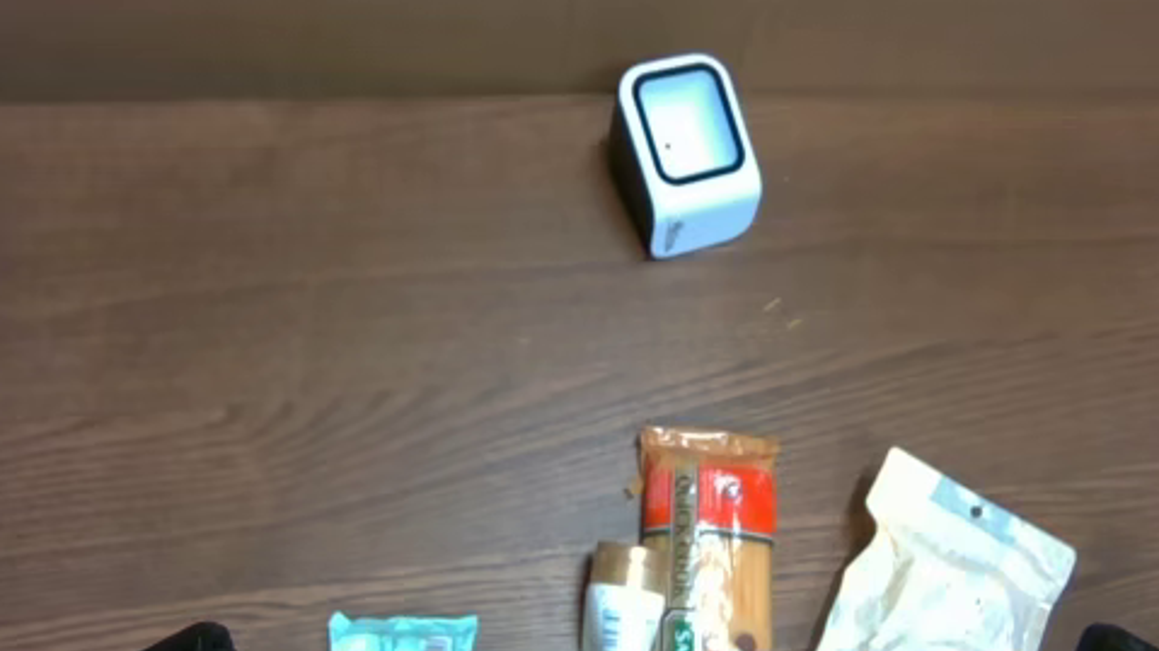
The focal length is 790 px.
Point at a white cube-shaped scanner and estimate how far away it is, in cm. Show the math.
Position in the image: (681, 156)
Edge pixels: (652, 61), (708, 246)
Span in the image = √((708 − 652)² + (246 − 61)²) = 193 px
True span ≈ 14.0 cm
Depth = focal length × true span / span in the image = 790 × 14.0 / 193 = 57.3 cm
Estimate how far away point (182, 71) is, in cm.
58.6
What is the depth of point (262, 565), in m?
0.483
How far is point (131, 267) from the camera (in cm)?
53.9
